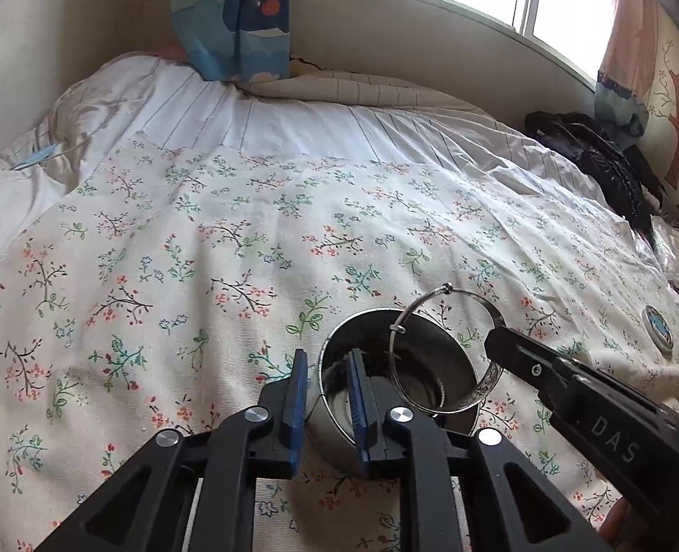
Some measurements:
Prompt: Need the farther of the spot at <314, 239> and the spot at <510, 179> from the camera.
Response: The spot at <510, 179>

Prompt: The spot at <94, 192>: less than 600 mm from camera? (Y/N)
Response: Y

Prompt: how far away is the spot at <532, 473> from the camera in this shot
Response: 47 mm

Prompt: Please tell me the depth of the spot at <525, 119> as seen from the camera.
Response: 878 mm

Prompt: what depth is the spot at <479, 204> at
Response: 389 mm

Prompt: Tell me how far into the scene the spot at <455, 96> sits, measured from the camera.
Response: 840 mm

